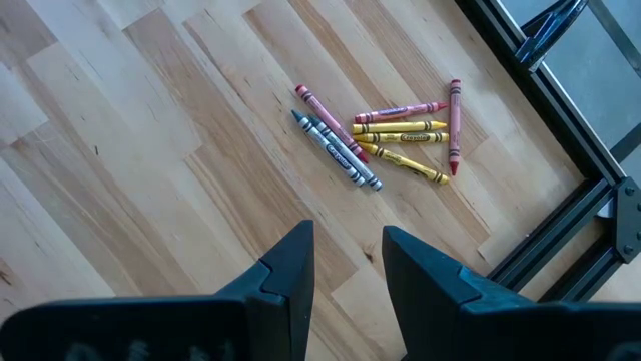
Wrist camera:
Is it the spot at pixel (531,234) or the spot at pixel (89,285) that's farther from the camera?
The spot at pixel (531,234).

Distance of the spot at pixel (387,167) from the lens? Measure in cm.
Roughly 30.1 centimetres.

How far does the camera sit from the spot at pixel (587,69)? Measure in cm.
Roughly 139.4 centimetres.

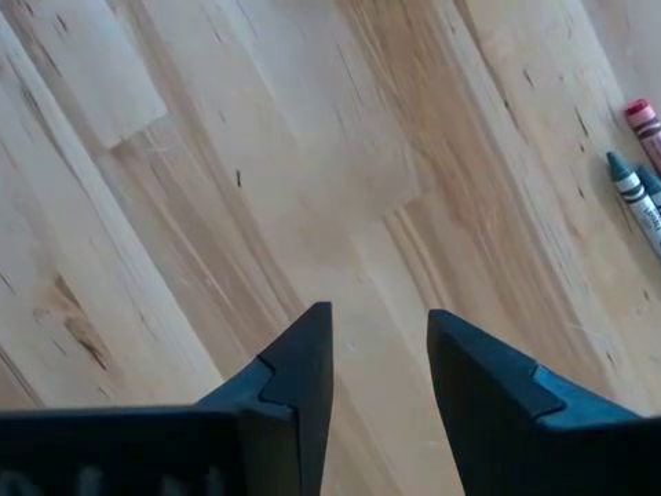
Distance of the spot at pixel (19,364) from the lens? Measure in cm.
Roughly 23.1 centimetres.

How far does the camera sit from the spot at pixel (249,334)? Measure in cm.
Roughly 21.7 centimetres.

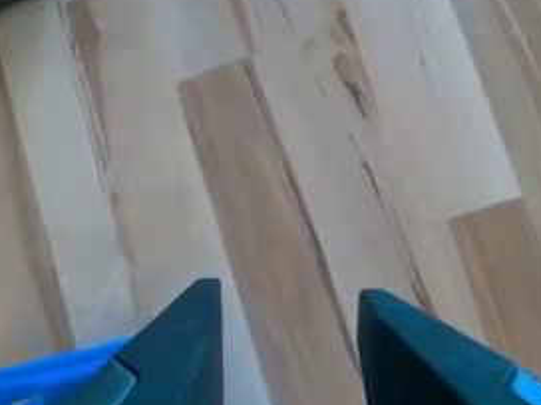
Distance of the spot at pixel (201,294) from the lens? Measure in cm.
Roughly 10.0 centimetres.

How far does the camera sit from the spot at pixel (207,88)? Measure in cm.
Roughly 30.9 centimetres.

